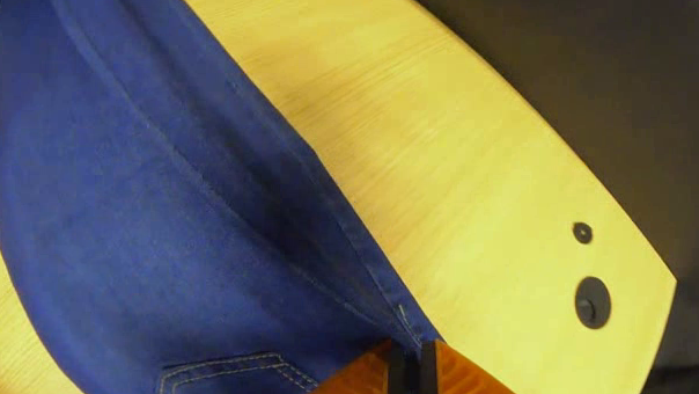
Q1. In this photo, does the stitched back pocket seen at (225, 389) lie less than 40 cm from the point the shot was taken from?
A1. Yes.

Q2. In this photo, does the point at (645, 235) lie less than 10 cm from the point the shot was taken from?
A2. No.

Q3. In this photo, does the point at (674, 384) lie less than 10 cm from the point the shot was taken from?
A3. No.

